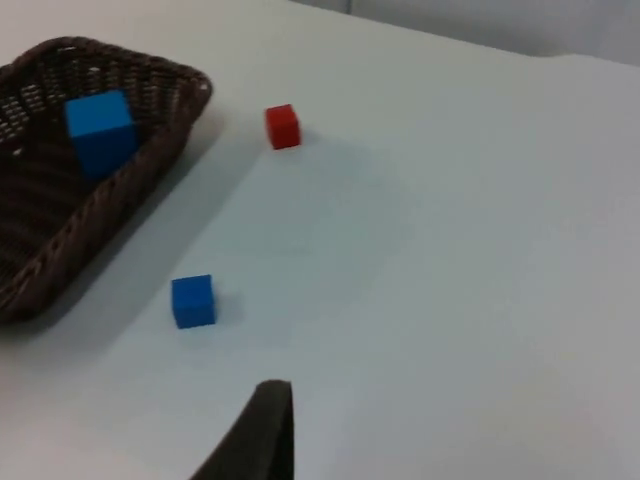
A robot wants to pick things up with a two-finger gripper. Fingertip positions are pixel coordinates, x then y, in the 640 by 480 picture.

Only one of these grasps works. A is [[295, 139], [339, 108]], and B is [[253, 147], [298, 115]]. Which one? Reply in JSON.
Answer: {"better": "B", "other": "finger_hits_object"}

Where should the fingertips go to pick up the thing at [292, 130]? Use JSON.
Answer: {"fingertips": [[257, 139], [306, 128]]}

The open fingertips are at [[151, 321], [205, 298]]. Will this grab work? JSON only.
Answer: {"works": false, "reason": "finger_hits_object"}

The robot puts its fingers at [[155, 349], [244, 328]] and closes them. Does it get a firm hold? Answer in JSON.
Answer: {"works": false, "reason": "slips"}

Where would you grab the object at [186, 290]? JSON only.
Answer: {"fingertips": [[161, 312], [229, 304]]}

